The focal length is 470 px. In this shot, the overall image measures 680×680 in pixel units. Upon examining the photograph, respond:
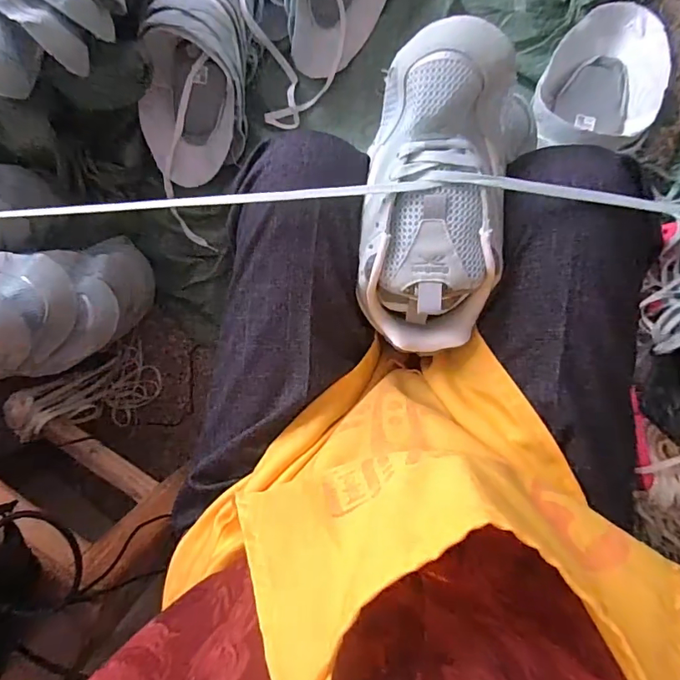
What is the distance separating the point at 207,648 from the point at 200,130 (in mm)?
703

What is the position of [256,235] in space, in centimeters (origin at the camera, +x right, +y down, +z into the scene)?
(-6.5, -8.2, 35.2)

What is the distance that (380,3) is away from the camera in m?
0.693

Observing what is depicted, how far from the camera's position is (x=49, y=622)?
0.451 meters

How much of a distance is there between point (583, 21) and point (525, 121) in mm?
336

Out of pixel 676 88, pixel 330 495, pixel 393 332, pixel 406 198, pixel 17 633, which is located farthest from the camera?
pixel 676 88

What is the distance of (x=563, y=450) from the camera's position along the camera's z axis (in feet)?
1.162

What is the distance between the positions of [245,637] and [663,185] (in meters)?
0.764

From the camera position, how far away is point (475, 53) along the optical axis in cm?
30.0

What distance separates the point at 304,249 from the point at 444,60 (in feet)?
0.530

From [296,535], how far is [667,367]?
0.646 meters

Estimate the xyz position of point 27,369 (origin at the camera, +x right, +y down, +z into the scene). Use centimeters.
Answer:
(-39.7, 3.4, 57.9)

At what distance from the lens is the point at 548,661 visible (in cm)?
22.1

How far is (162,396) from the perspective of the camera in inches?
33.93

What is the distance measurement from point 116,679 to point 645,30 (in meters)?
0.888

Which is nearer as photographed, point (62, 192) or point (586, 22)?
point (586, 22)

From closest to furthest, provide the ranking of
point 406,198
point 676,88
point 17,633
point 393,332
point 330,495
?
point 330,495, point 406,198, point 393,332, point 17,633, point 676,88

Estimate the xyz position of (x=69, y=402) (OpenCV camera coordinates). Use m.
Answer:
(-0.393, 0.086, 0.668)

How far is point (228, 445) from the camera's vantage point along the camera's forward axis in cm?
37.3

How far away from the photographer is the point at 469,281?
13.01 inches

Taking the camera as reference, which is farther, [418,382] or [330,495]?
[418,382]

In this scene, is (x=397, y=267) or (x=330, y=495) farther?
(x=397, y=267)

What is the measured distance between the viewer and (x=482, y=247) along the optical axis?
32.8cm
